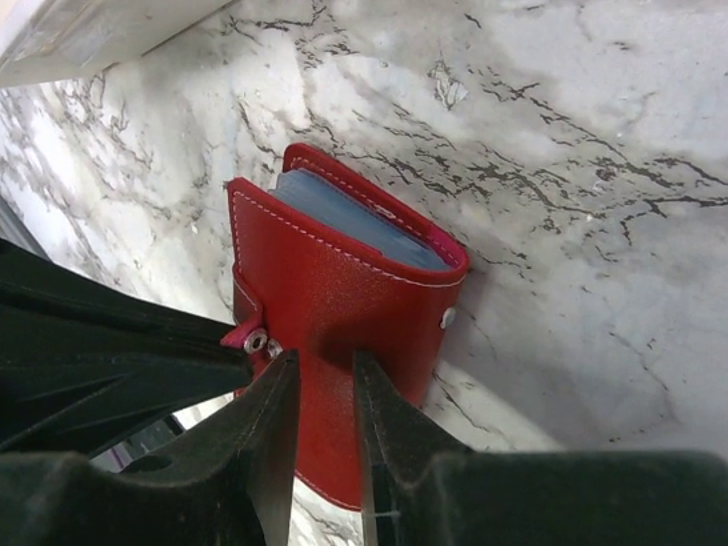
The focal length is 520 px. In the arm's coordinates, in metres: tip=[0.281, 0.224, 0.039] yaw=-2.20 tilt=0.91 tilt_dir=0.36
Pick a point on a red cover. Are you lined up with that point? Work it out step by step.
Red cover: at (326, 296)
Going straight down, the gripper lands at: (336, 357)
Gap right in the image ≈ -0.002 m
Gap up in the image ≈ 0.020 m
Image right, in the arm's axes = (cos(yaw), sin(yaw)) = (cos(-2.20), sin(-2.20)) = (-0.589, -0.808)
Image up, in the arm's axes = (-sin(yaw), cos(yaw)) = (0.808, -0.589)
Move = gap right · image right + gap up · image up = -0.002 · (-0.589, -0.808) + 0.020 · (0.808, -0.589) = (0.017, -0.010) m
New position = tip + move = (0.281, 0.224) + (0.017, -0.010) = (0.298, 0.214) m
Length of the move = √(0.017² + (-0.010)²) = 0.01972 m
Lined up (within 0.02 m)? 0.01972 < 0.02, so yes
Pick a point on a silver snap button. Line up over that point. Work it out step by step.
Silver snap button: at (255, 342)
Going straight down, the gripper lands at: (336, 357)
Gap right in the image ≈ -0.031 m
Gap up in the image ≈ -0.004 m
Image right, in the arm's axes = (cos(yaw), sin(yaw)) = (cos(-2.20), sin(-2.20)) = (-0.589, -0.808)
Image up, in the arm's axes = (-sin(yaw), cos(yaw)) = (0.808, -0.589)
Move = gap right · image right + gap up · image up = -0.031 · (-0.589, -0.808) + (-0.004) · (0.808, -0.589) = (0.015, 0.027) m
New position = tip + move = (0.281, 0.224) + (0.015, 0.027) = (0.296, 0.251) m
Length of the move = √(0.015² + 0.027²) = 0.031 m
Lined up before the move (within 0.02 m)? 0.031 ≥ 0.02, so no
